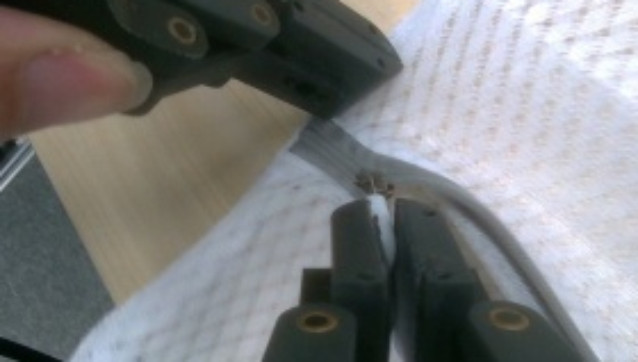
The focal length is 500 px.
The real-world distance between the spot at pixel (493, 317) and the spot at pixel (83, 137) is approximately 6.7 inches.
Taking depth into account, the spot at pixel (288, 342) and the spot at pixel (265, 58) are 2.6 inches apart.
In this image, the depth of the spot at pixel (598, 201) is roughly 4.6 inches.
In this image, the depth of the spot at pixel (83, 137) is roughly 7.5 inches.
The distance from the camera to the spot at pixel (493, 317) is 2.6 inches.
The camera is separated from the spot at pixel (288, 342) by 2.5 inches.
